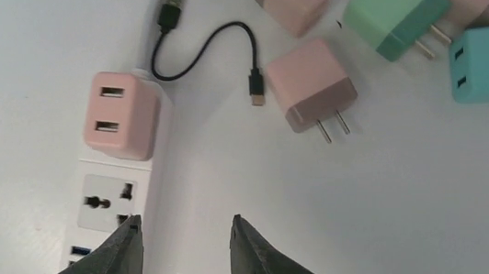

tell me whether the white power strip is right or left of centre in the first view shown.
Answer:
Left
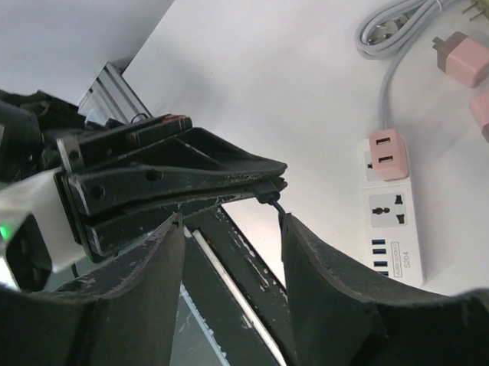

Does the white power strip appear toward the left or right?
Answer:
Right
